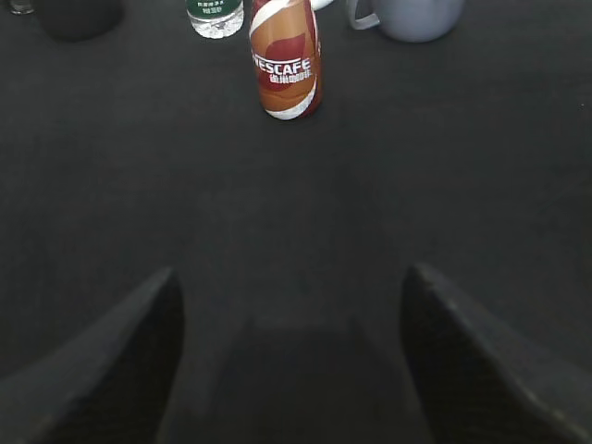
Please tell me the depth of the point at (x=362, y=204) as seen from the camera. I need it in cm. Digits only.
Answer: 30.7
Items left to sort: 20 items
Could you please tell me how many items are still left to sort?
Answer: 20 items are left.
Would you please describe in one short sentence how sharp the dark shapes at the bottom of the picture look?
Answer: The dark shapes at the bottom look blurry and out of focus.
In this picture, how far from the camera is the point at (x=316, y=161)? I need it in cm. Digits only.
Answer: 33.6
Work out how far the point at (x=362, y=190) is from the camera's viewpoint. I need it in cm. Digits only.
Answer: 31.5
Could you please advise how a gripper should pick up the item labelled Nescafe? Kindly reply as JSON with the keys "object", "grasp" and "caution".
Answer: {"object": "Nescafe drink container", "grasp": "close the jaws gently around the sides of its body", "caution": "keep it upright and avoid knocking the items beside it"}
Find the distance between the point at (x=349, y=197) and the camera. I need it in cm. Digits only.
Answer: 31.2
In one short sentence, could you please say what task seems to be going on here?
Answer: The gripper seems to be open over a dark surface, possibly getting ready to pick up one of the items at the far side, though the exact task isn't clear.
